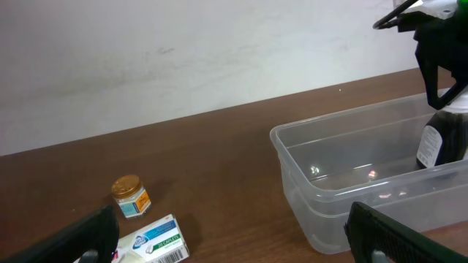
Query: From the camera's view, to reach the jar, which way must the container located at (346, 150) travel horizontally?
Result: left
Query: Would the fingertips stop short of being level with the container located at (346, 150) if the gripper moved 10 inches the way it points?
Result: no
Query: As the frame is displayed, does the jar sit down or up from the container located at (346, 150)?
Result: down
